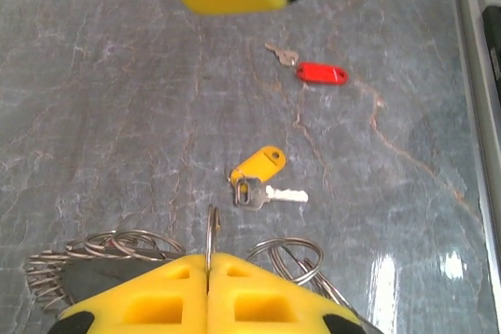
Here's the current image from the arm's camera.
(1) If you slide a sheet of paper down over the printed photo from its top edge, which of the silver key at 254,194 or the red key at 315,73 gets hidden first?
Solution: the red key
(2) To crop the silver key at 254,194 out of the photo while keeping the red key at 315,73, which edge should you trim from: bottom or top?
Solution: bottom
